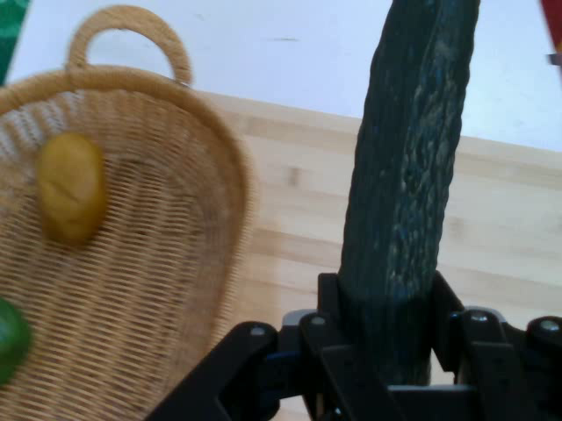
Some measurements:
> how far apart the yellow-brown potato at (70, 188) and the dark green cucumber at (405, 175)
Roughly 322 millimetres
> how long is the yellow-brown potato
Roughly 90 millimetres
